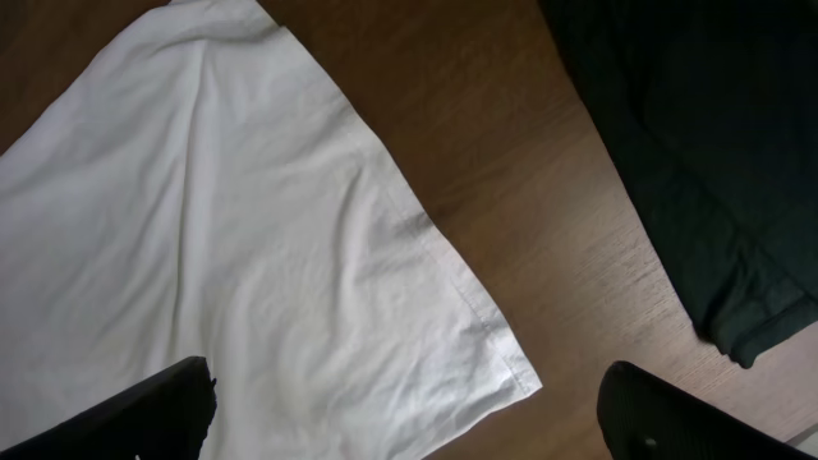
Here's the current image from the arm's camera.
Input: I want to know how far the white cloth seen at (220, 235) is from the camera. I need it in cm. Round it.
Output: Roughly 36 cm from the viewpoint.
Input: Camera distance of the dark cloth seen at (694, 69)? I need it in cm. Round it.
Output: Looks like 32 cm.
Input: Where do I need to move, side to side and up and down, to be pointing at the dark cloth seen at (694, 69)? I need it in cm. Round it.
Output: Correction is 22 cm right and 5 cm up.
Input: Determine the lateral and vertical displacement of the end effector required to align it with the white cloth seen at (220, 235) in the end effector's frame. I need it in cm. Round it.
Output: You'd move 16 cm left and 8 cm down.
